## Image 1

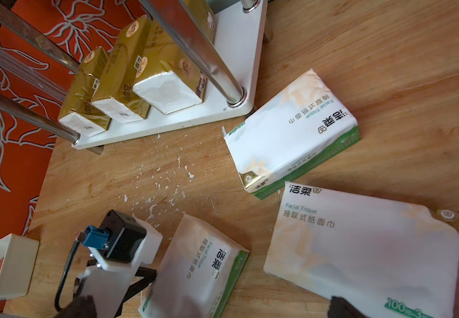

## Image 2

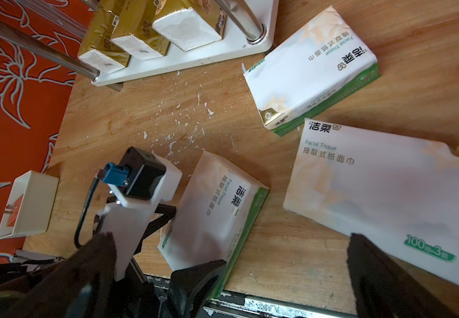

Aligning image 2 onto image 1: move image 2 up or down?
Down.
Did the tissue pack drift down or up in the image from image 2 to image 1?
Down.
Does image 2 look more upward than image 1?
No.
